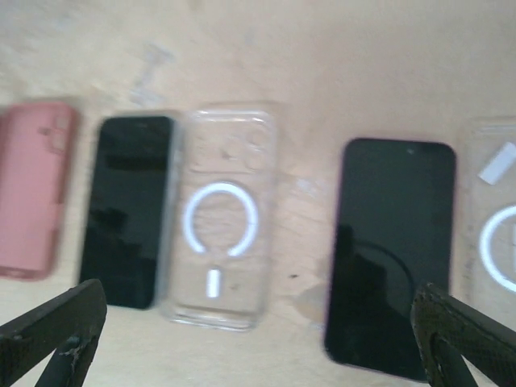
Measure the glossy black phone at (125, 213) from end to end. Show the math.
True size ~ 14.5 cm
Endpoints: (114, 304), (138, 117)
Size in pixels = sqrt((138 - 114)**2 + (304 - 117)**2) = 189 px
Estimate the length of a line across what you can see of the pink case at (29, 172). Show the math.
True size ~ 15.2 cm
Endpoints: (13, 277), (41, 102)
Size in pixels = sqrt((41 - 13)**2 + (277 - 102)**2) = 177 px
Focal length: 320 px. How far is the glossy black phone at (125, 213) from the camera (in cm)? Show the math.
Depth = focal length * true size / size in pixels = 320 * 14.5 / 189 = 24.6 cm
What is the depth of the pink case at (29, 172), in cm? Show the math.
Depth = focal length * true size / size in pixels = 320 * 15.2 / 177 = 27.5 cm
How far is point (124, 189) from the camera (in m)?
0.25
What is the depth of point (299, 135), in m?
0.23
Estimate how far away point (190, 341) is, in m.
0.22
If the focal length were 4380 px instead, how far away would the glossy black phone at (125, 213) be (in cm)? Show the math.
Depth = focal length * true size / size in pixels = 4380 * 14.5 / 189 = 336.0 cm
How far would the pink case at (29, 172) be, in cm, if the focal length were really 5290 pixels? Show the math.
Depth = focal length * true size / size in pixels = 5290 * 15.2 / 177 = 454.3 cm
